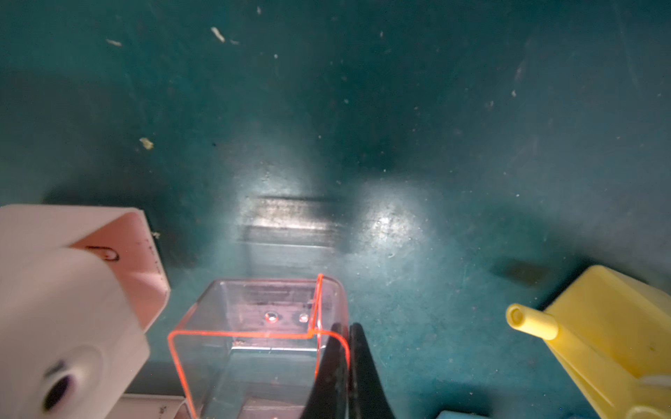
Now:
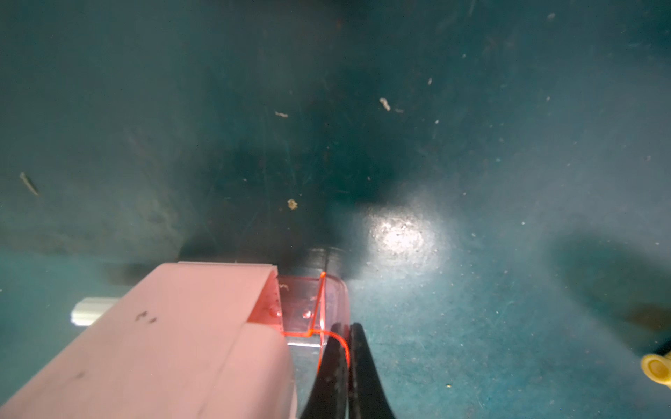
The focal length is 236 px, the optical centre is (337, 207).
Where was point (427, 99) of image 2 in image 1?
[261, 30]
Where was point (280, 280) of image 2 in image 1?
[153, 227]
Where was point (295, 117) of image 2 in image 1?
[129, 46]
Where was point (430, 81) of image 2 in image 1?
[259, 10]
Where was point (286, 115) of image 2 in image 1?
[119, 44]
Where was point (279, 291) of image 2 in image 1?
[152, 238]
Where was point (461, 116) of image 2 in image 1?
[299, 51]
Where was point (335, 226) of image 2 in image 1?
[198, 170]
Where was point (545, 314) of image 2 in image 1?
[423, 269]
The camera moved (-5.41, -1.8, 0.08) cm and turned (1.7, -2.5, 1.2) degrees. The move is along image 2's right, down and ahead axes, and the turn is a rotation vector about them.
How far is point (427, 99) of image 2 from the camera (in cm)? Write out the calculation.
Match in image 1: (261, 30)
Lens distortion: small, but non-square pixels can throw off triangulation
Depth by eye ≈ 8.0 cm
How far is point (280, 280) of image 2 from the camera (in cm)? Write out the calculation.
Match in image 1: (153, 227)
Lens distortion: small
Without the rotation = (153, 227) rotated by (-1.7, 2.5, -1.2) degrees = (169, 237)
Disparity in x = 169 - 280 = -111 px
Pixels from centre = 169 - 337 = -168 px
Depth = (focal length * move right - pixels from centre * move ahead) / disparity = (236 * (-5.41) - (-168) * 0.08) / (-111) = (-1276.76 - (-13.44)) / (-111) = -1263.32 / (-111) = 11.4 cm
